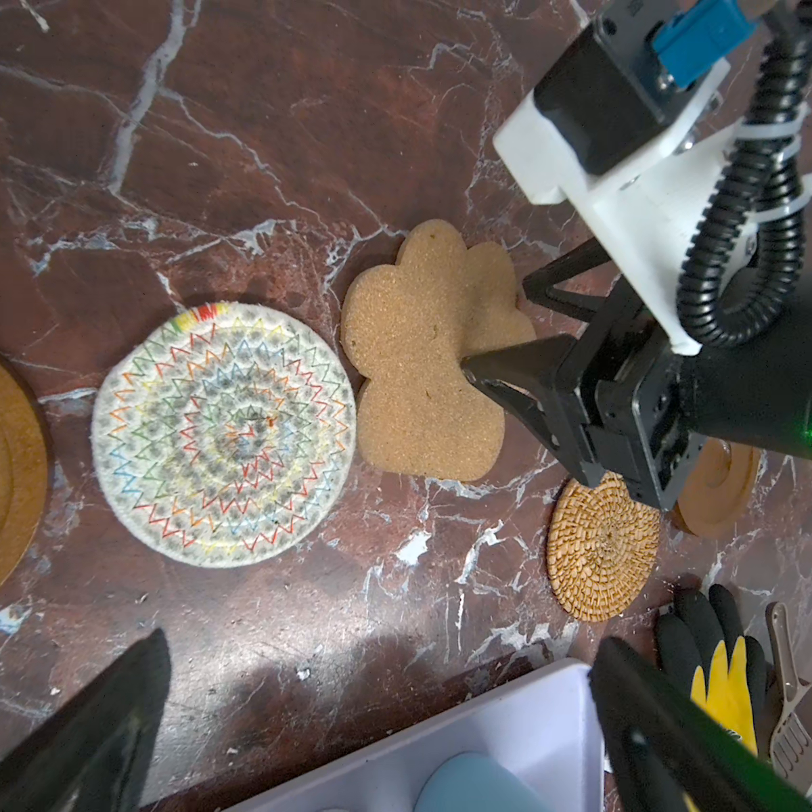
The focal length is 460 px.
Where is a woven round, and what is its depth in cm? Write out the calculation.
Position in the image: (224, 435)
Endpoints: (140, 344), (313, 529)
Size in the image = sqrt((313 - 140)**2 + (529 - 344)**2) = 253 px
Real size ~ 10.3 cm
Distance = focal length * real size / size in the image = 460 * 10.3 / 253 = 18.7 cm
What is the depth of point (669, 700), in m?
0.073
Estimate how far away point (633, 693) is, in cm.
8.0
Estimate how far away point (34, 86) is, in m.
0.160
